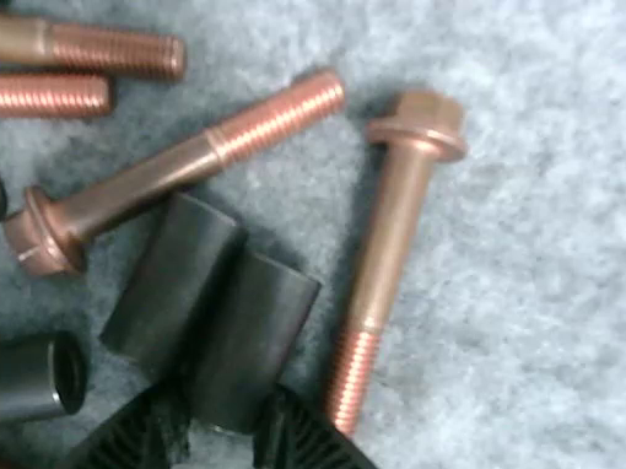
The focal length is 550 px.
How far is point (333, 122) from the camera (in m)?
0.125
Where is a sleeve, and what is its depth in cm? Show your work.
Pixel: (255, 333)
Opposite edges: (211, 424), (284, 264)
Span in the image = √((284 − 211)² + (424 − 264)²) = 176 px
Real span ≈ 3.8 cm
Distance = focal length × real span / span in the image = 550 × 3.8 / 176 = 11.9 cm
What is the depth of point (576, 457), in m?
0.129
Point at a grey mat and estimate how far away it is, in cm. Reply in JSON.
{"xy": [532, 370], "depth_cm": 12.8}
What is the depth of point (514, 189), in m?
0.124
